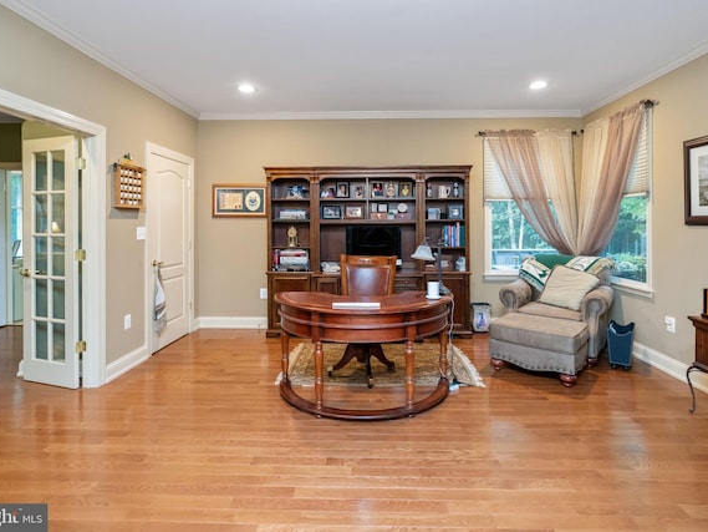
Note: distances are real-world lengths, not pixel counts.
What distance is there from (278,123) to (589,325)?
13.3ft

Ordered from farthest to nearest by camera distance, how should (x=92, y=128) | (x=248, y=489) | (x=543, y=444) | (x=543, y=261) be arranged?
(x=543, y=261), (x=92, y=128), (x=543, y=444), (x=248, y=489)

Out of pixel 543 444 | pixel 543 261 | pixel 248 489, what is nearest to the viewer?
pixel 248 489

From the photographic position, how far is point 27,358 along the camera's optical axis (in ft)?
11.7

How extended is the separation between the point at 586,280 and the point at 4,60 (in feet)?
15.6

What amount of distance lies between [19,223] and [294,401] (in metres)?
5.13

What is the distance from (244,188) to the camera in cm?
528

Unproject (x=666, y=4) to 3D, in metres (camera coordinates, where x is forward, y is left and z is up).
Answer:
(2.67, -1.99, 1.66)

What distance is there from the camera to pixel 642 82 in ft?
12.9

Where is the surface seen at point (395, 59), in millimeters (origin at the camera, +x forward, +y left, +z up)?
(3540, -345, 1727)

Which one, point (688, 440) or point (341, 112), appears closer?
point (688, 440)

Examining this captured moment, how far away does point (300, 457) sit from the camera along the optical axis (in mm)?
2336

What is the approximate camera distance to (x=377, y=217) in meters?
5.07

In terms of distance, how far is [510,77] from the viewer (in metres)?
3.95

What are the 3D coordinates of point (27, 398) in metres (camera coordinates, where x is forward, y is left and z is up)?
(3.19, 2.42, -0.98)

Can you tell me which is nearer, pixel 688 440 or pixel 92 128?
pixel 688 440

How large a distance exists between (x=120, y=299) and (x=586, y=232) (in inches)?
187

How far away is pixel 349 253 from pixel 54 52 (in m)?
3.18

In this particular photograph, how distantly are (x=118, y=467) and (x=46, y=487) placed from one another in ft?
1.00

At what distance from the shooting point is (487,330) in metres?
5.02

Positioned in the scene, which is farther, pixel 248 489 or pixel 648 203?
pixel 648 203

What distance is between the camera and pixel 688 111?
3.41 metres

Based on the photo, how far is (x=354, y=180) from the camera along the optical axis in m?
5.14
